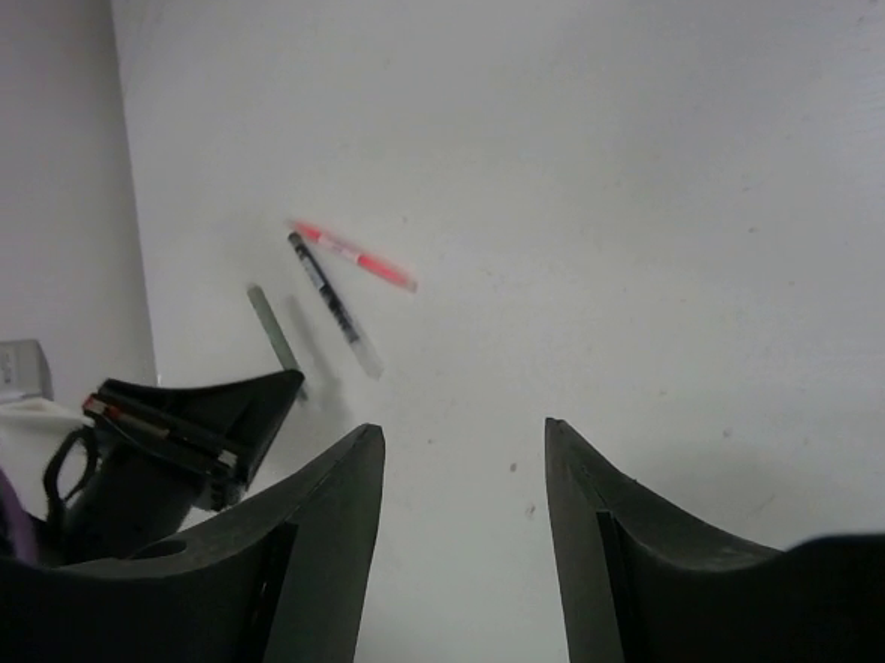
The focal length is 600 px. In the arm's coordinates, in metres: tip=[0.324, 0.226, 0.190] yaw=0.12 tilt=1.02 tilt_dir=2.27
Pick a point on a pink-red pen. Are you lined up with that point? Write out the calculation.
Pink-red pen: pixel (316, 233)
Going straight down, the gripper lands at: (711, 377)
Gap right in the picture ≈ -0.295 m
Gap up in the picture ≈ 0.091 m
Picture right, in the arm's axes = (cos(yaw), sin(yaw)) = (cos(0.12), sin(0.12)) = (0.993, 0.120)
Picture up, in the arm's axes = (-sin(yaw), cos(yaw)) = (-0.120, 0.993)
Move = gap right * picture right + gap up * picture up = -0.295 * (0.993, 0.120) + 0.091 * (-0.120, 0.993) = (-0.304, 0.055) m
Target = tip + move = (0.324, 0.226) + (-0.304, 0.055) = (0.020, 0.281) m
Length of the move = sqrt((-0.304)^2 + 0.055^2) = 0.309 m
Lined up (within 0.02 m)? 0.309 >= 0.02, so no
